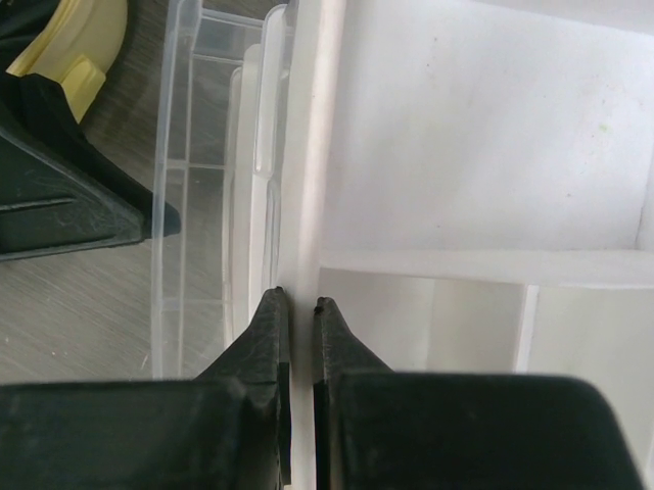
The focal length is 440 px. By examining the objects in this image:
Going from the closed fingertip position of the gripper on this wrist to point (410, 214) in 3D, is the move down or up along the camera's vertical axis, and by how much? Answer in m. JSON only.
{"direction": "up", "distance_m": 0.034}

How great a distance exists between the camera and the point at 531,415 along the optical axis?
1.28 inches

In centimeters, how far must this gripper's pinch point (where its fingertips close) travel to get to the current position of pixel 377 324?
7.6

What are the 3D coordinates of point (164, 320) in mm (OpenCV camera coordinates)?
(-151, 70, 405)

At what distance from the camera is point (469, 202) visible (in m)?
0.223

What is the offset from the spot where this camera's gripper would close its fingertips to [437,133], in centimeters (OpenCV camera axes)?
(6.0, -7.3, 6.4)

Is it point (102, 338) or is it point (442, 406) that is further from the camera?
point (102, 338)

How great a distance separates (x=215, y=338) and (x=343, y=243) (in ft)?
0.807

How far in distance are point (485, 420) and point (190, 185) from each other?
15.60 inches

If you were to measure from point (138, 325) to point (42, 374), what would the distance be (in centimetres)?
10.4

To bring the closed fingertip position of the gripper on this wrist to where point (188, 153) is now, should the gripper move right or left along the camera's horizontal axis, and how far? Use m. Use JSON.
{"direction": "left", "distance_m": 0.118}

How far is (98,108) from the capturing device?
0.392 m

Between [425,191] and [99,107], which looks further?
[99,107]

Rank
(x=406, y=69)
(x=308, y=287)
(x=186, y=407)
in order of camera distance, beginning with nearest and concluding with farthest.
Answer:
(x=186, y=407) → (x=308, y=287) → (x=406, y=69)

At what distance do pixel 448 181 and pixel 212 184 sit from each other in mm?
245

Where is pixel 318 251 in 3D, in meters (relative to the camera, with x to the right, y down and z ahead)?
(-0.003, 0.002, 0.132)

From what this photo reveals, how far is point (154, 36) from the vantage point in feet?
1.281

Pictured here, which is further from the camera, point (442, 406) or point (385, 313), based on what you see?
point (385, 313)

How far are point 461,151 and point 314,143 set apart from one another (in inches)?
4.53

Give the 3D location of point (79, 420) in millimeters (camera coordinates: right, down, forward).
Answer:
(-18, 13, 31)

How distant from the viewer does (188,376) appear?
40.9cm

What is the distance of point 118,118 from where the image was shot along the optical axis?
39.4cm

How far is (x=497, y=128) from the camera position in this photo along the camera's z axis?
223mm

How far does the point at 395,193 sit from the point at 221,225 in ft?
0.756

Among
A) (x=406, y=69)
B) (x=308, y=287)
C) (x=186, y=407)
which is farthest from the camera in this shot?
(x=406, y=69)

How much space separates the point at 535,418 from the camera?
3.2cm

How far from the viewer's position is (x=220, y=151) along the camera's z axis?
398 mm
